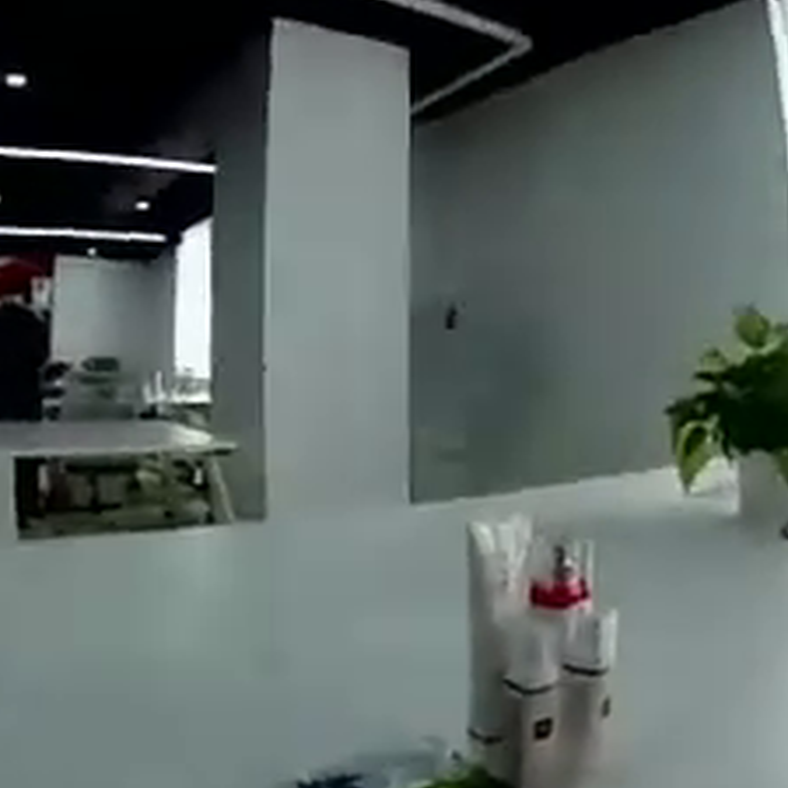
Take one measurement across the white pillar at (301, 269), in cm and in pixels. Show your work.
True span ≈ 83.0 cm
Opposite edges: (218, 269), (408, 269)
Span in the image = 408 - 218 = 190 px
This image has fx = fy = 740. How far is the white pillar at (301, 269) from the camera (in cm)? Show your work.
Depth = focal length * true span / span in the image = 740 * 83.0 / 190 = 323.3 cm
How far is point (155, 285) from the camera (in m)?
5.50
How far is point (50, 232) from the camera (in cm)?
520.1
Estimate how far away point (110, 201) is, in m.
5.29
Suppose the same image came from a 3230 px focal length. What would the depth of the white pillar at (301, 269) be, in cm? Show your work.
Depth = focal length * true span / span in the image = 3230 * 83.0 / 190 = 1411.0 cm
